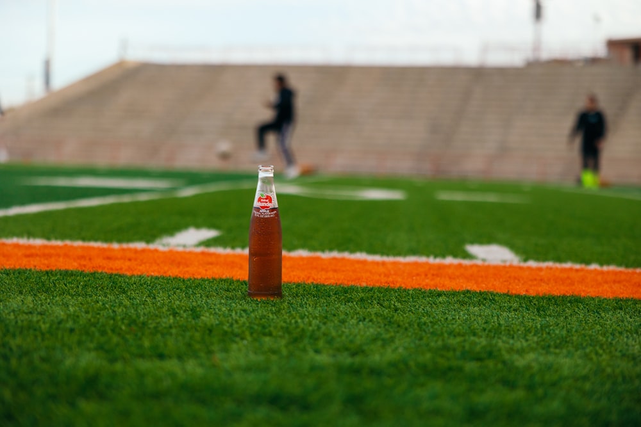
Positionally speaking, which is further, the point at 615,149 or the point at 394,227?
the point at 615,149

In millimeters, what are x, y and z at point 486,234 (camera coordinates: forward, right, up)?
(5906, 1384, -177)

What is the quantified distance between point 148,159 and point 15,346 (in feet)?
86.5

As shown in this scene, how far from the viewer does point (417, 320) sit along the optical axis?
251cm

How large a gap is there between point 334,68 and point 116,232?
3023cm

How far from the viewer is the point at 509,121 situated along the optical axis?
2747 centimetres

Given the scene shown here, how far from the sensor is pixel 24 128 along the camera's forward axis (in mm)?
30844

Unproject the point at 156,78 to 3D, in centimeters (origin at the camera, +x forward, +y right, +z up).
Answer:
(3506, -815, 671)

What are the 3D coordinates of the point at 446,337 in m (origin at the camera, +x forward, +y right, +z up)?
(2.28, 0.41, -0.40)

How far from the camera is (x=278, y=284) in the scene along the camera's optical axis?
2.80 meters

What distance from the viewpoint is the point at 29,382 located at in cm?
173

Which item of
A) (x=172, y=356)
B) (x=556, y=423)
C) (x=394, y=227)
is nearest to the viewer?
(x=556, y=423)

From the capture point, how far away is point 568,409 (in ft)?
5.53

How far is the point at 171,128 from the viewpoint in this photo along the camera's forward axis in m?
29.8

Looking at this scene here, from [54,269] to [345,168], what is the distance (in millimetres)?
22427

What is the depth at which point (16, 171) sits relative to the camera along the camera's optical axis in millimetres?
15484

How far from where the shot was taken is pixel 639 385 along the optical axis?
1878 mm

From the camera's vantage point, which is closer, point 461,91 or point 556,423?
point 556,423

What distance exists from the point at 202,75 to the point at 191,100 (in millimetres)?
3355

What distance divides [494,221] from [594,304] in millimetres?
4156

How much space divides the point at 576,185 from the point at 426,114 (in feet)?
36.9

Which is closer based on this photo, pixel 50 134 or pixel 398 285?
pixel 398 285

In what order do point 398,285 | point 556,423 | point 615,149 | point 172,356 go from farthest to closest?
point 615,149 > point 398,285 > point 172,356 > point 556,423
